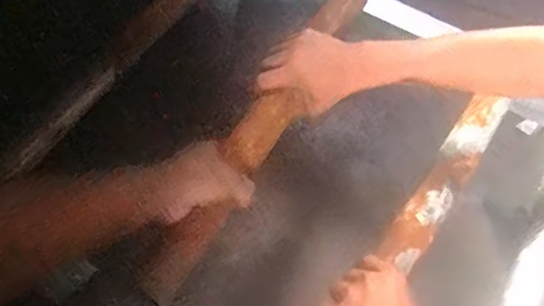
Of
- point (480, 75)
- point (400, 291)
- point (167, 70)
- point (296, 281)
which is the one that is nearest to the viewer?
point (400, 291)

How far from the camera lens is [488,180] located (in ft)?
3.21

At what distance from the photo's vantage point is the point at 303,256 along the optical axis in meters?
0.89

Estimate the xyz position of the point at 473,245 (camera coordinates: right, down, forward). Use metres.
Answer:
(0.337, 0.155, 0.974)

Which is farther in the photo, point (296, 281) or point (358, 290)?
point (296, 281)

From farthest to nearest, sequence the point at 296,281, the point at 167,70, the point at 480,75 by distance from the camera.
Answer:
1. the point at 167,70
2. the point at 296,281
3. the point at 480,75

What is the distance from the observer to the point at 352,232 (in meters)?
0.92

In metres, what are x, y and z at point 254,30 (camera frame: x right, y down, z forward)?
(-0.032, -0.219, 1.028)

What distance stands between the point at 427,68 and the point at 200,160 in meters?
0.29

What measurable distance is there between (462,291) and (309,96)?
0.49 metres

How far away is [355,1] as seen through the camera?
2.571 ft

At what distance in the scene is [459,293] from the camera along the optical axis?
37.85 inches

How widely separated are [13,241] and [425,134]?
762 millimetres

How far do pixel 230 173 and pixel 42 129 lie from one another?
238 millimetres

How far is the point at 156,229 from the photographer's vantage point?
0.54 meters

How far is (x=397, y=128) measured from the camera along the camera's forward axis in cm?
102.2

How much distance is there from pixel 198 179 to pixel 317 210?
421 mm

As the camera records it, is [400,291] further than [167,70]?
No

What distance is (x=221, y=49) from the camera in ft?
3.36

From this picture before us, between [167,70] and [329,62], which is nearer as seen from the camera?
[329,62]

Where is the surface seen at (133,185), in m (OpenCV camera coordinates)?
(-0.118, 0.027, 0.481)

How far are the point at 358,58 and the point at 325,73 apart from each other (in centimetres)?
4.2

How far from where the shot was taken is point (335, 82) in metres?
0.67
